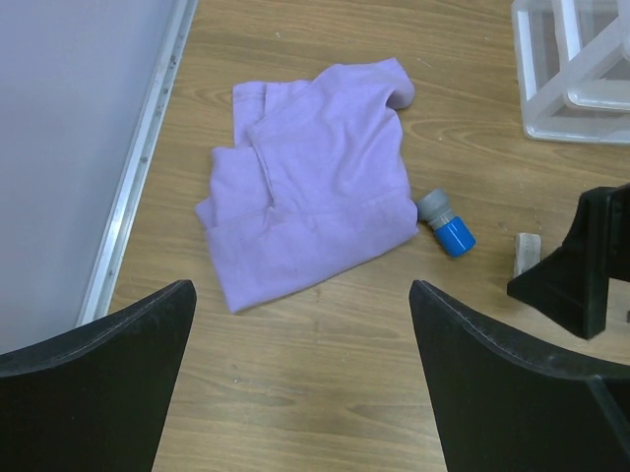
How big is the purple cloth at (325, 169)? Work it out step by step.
Actual size ~ 20.2 cm
Endpoints: (196, 211), (399, 146)
Apparent size = sqrt((399 - 196)**2 + (211 - 146)**2) = 213 px
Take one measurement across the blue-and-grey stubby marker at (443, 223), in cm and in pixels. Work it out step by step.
Actual size ~ 6.4 cm
Endpoints: (425, 196), (463, 254)
Apparent size = sqrt((463 - 425)**2 + (254 - 196)**2) = 69 px
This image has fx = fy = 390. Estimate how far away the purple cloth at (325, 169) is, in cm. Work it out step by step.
Distance = focal length * actual size / apparent size = 390 * 20.2 / 213 = 37.0 cm
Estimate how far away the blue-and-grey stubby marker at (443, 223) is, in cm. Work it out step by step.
Distance = focal length * actual size / apparent size = 390 * 6.4 / 69 = 36.2 cm
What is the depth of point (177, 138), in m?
0.40
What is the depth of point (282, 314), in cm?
36.6
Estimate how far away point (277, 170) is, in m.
0.36
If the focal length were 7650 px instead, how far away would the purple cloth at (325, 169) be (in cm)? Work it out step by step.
Distance = focal length * actual size / apparent size = 7650 * 20.2 / 213 = 725.5 cm
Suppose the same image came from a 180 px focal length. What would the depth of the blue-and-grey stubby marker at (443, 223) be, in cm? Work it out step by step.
Distance = focal length * actual size / apparent size = 180 * 6.4 / 69 = 16.7 cm
